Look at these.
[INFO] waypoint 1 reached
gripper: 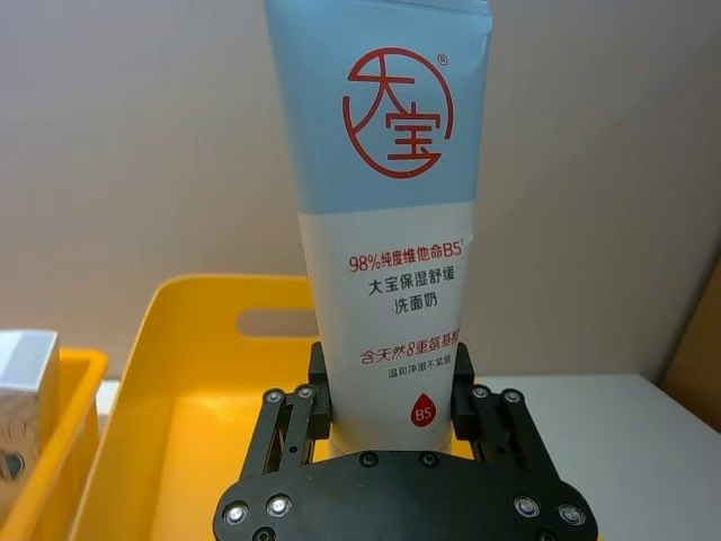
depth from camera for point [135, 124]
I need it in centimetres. around 33.0 centimeters
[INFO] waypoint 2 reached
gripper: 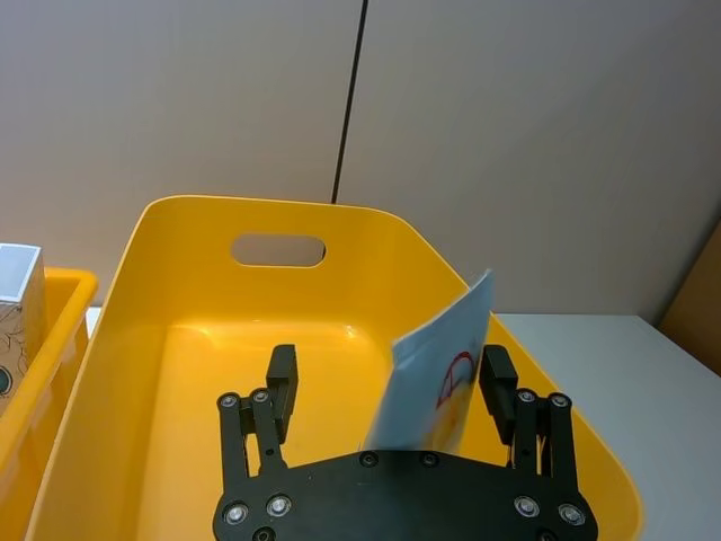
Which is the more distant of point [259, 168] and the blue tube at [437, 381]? point [259, 168]
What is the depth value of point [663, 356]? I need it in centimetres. around 49.4 centimeters
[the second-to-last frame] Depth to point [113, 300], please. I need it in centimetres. around 37.9 centimeters
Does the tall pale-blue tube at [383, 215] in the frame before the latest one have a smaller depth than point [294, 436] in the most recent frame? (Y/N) Y
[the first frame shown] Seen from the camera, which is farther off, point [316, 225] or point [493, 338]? point [493, 338]
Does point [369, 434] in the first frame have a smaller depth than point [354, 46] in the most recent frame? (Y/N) Y
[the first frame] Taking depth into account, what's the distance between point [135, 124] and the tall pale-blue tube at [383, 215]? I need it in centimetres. around 27.7 centimeters
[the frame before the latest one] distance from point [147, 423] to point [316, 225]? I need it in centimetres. around 23.4 centimeters
